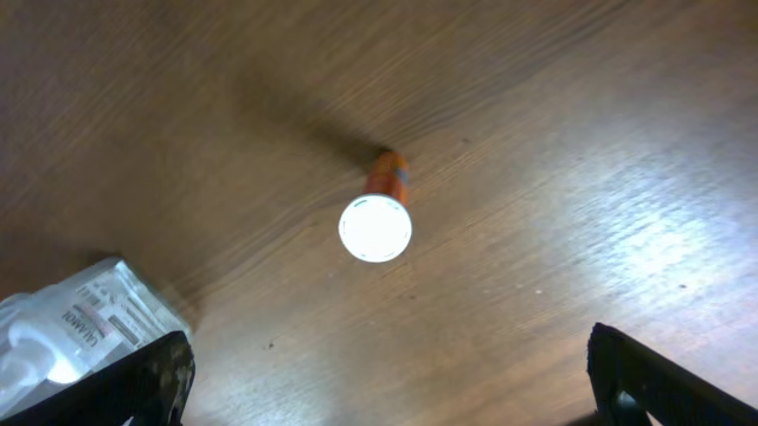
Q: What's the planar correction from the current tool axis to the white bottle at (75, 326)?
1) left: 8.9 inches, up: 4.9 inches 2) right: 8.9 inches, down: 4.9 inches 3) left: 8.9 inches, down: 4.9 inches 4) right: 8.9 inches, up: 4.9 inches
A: 3
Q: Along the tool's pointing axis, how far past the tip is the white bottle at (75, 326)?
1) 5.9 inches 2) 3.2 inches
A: 1
